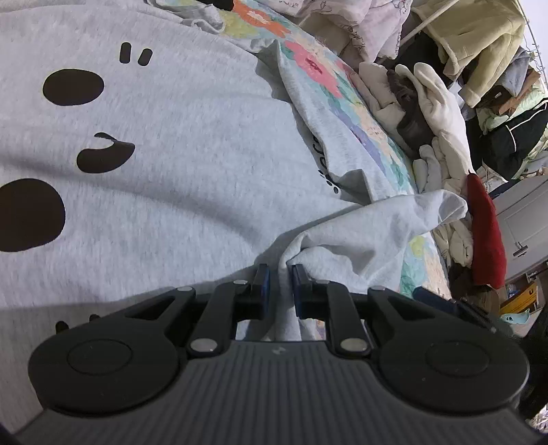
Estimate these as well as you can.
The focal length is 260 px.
I'd like the distance from the camera to the red garment at pixel x=486, y=236. I need it in metres.
Roughly 0.385m

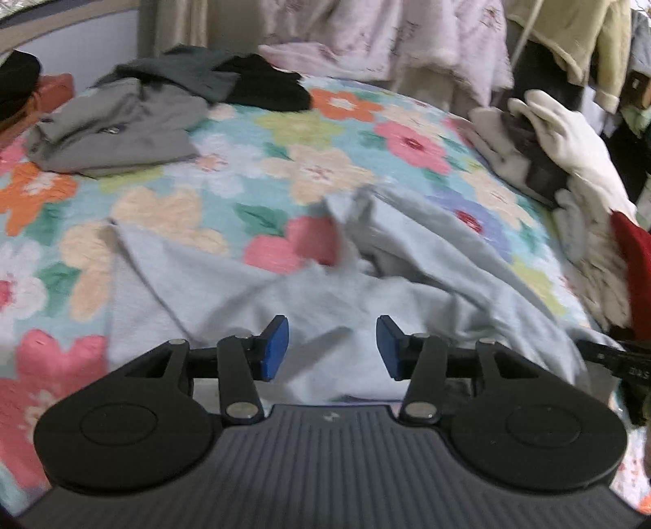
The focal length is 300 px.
I'd like the distance from the camera to the light blue ground at pixel x=234, y=192. I need it in metres.
Roughly 0.332m

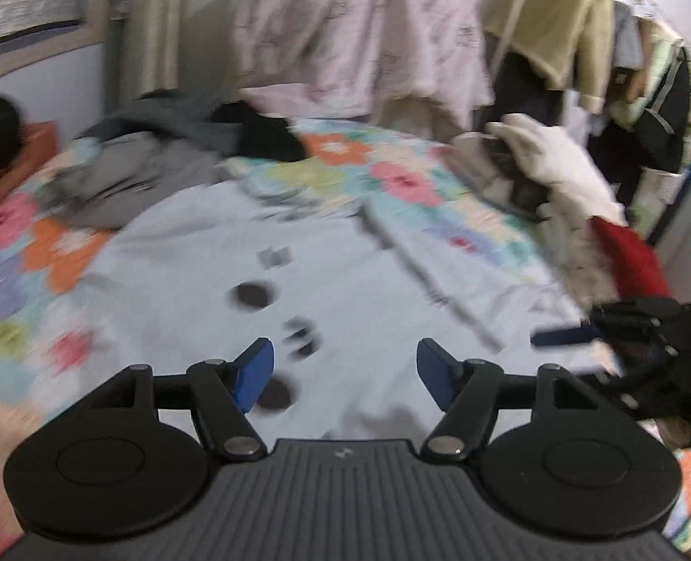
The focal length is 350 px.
I'd like the distance from the camera to the bed at pixel x=384, y=173. I need it in metres.
Roughly 0.710m

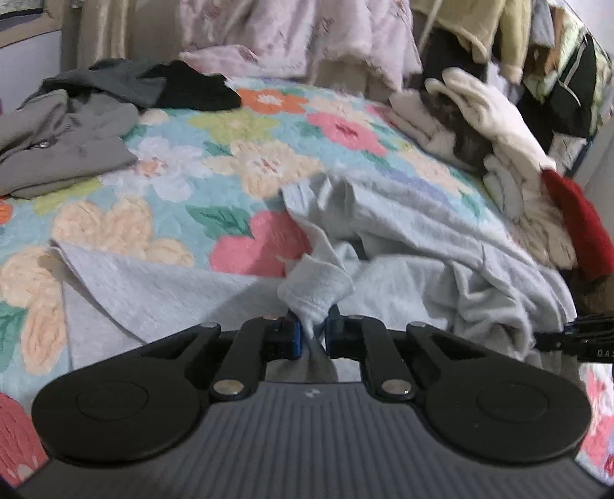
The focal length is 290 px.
I'd like the distance from the camera to the spot at x=479, y=436. I need it in metres.
Roughly 0.040m

